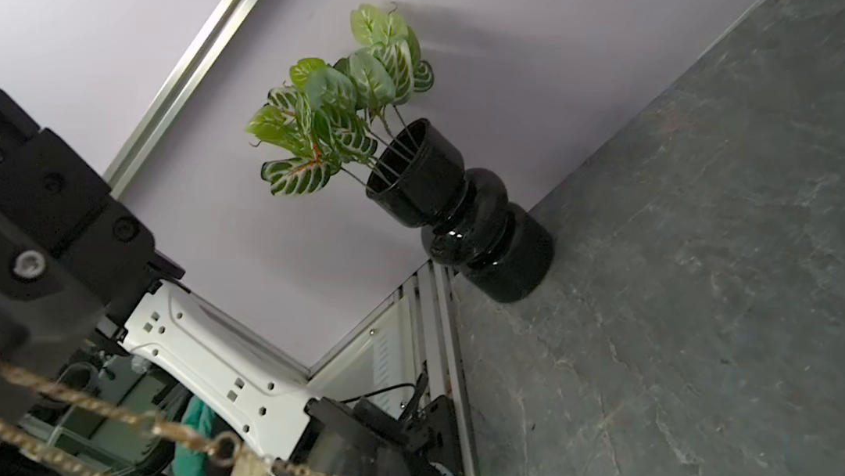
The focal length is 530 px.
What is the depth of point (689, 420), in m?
0.339
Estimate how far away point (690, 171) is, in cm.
45.2
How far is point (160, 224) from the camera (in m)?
0.682
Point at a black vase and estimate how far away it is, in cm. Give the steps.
Position in the image: (483, 236)
Opposite edges: (390, 144), (536, 286)
Span in the image = √((536 − 390)² + (286 − 144)²) = 204 px
True span ≈ 19.5 cm
Depth = focal length × true span ÷ span in the image = 530 × 19.5 ÷ 204 = 50.7 cm
